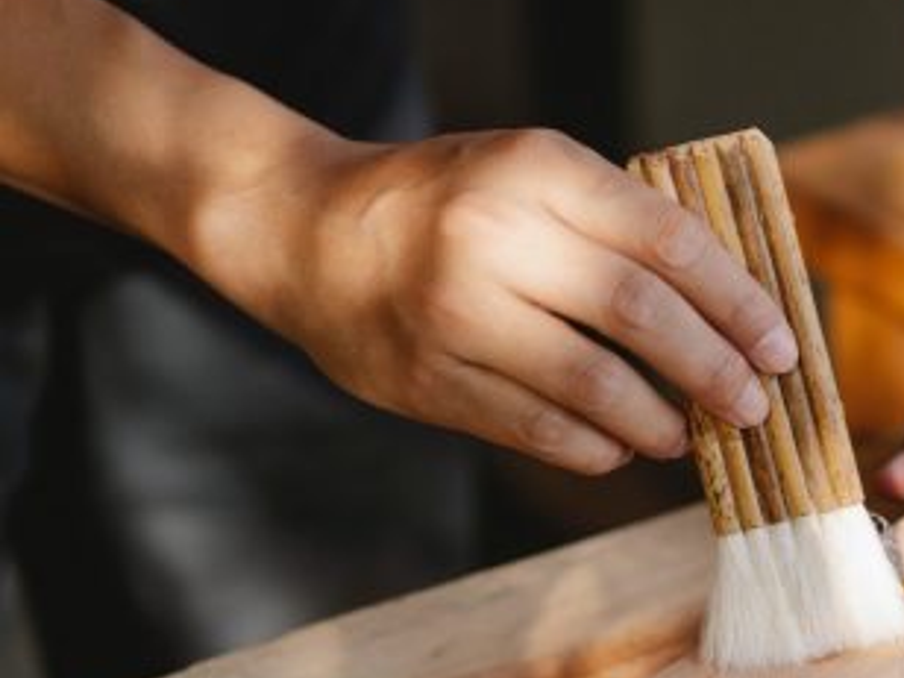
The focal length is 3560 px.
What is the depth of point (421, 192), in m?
0.968
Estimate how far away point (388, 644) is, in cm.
109.8
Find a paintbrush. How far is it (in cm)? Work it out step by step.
Pixel: (785, 459)
Endpoints: (726, 136), (814, 653)
Size in pixels = √((814 - 726)² + (653 - 136)²) = 524 px
Real size ≈ 14.9 cm
Depth = focal length × real size / size in pixels = 3560 × 14.9 / 524 = 101.2 cm
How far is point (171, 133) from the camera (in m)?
1.004
